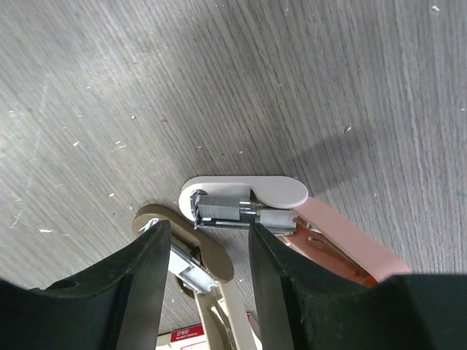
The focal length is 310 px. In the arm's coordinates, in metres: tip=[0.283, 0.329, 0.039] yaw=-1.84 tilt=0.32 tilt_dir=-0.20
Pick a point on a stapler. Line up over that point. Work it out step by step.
Stapler: at (237, 202)
Where the gripper would land: (209, 211)
Offset right in the image ≈ 0.014 m
Offset up in the image ≈ 0.005 m
Image right, in the arm's axes = (cos(yaw), sin(yaw)) = (cos(-1.84), sin(-1.84)) = (-0.266, -0.964)
Image up, in the arm's axes = (-sin(yaw), cos(yaw)) = (0.964, -0.266)
Move = offset right × image right + offset up × image up = 0.014 × (-0.266, -0.964) + 0.005 × (0.964, -0.266) = (0.001, -0.015) m
New position = tip + move = (0.283, 0.329) + (0.001, -0.015) = (0.284, 0.314) m
Length of the move = √(0.001² + (-0.015)²) = 0.015 m
Lined up before the move (within 0.02 m)? 0.015 < 0.02, so yes
